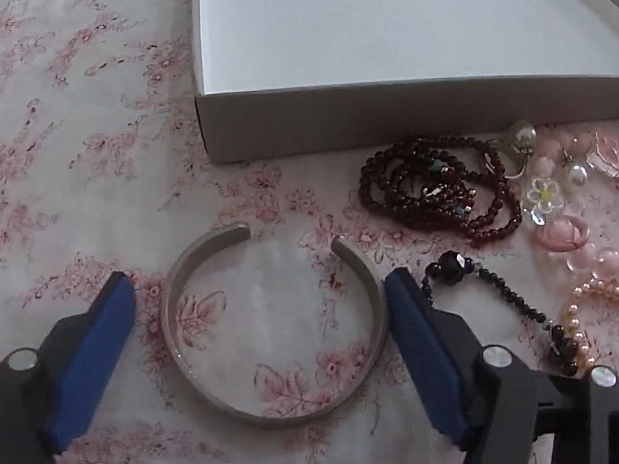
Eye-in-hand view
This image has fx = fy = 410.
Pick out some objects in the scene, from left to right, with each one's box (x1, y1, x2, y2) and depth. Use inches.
dark red bead bracelet: [358, 135, 521, 247]; 5.5 in
black bead bracelet: [421, 251, 578, 376]; 4.6 in

